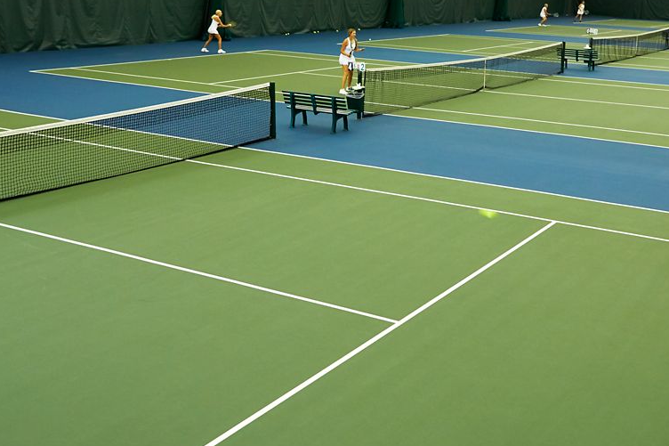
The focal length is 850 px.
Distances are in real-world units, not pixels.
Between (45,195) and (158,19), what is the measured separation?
21528mm

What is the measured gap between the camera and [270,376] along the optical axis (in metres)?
6.33

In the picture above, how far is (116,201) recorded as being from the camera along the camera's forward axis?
10922 mm

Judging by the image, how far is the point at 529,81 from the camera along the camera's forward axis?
2332 cm

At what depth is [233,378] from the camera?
6.30m

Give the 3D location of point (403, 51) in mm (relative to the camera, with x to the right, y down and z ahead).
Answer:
(2571, -6382, 31321)

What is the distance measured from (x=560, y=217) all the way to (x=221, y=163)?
17.5 feet

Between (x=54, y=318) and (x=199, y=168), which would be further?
(x=199, y=168)

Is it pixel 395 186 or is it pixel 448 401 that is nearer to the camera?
pixel 448 401

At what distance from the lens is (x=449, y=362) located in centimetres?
652

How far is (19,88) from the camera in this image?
64.9 feet

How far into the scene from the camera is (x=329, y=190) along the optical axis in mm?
11505

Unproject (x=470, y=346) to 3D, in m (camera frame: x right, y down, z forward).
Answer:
(1.09, 0.99, 6.79)

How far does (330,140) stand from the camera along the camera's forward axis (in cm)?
1484

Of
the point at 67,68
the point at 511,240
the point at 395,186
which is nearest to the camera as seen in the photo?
the point at 511,240

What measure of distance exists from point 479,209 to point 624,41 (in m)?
25.8

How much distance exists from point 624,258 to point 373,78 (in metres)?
13.2

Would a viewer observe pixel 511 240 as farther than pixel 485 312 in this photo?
Yes

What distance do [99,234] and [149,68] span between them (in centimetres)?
1551

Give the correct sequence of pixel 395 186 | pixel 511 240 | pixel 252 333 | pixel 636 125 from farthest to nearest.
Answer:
pixel 636 125
pixel 395 186
pixel 511 240
pixel 252 333

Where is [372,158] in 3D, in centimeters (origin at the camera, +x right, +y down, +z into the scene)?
(61, -103, 1351)

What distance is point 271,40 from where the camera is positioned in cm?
3417

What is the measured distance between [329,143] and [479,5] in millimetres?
38358
